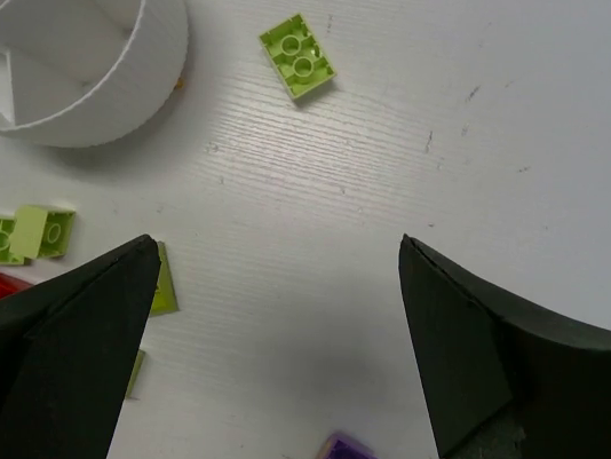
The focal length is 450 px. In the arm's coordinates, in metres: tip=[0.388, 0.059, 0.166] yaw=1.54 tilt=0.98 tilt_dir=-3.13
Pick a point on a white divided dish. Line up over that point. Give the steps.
White divided dish: pixel (58, 14)
Where the gripper would land: (302, 242)
Error right in the image ≈ -0.119 m
Error up in the image ≈ 0.114 m
Image right, in the arm's axes = (cos(yaw), sin(yaw)) = (cos(1.54), sin(1.54)) = (0.031, 1.000)
Image up, in the arm's axes = (-sin(yaw), cos(yaw)) = (-1.000, 0.031)
Move = error right · image right + error up · image up = -0.119 · (0.031, 1.000) + 0.114 · (-1.000, 0.031) = (-0.118, -0.115) m
Goal = tip + move = (0.388, 0.059) + (-0.118, -0.115) = (0.270, -0.056) m
Length of the move = √((-0.118)² + (-0.115)²) = 0.165 m
Lined up already (within 0.02 m)? 0.165 ≥ 0.02, so no
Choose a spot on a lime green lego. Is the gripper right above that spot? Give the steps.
Lime green lego: pixel (302, 65)
Where the gripper would land: (302, 242)
Error right in the image ≈ 0.001 m
Error up in the image ≈ 0.113 m
Image right, in the arm's axes = (cos(yaw), sin(yaw)) = (cos(1.54), sin(1.54)) = (0.031, 1.000)
Image up, in the arm's axes = (-sin(yaw), cos(yaw)) = (-1.000, 0.031)
Move = error right · image right + error up · image up = 0.001 · (0.031, 1.000) + 0.113 · (-1.000, 0.031) = (-0.113, 0.005) m
Goal = tip + move = (0.388, 0.059) + (-0.113, 0.005) = (0.275, 0.064) m
Length of the move = √((-0.113)² + 0.005²) = 0.113 m
Lined up (within 0.02 m)? 0.113 ≥ 0.02, so no
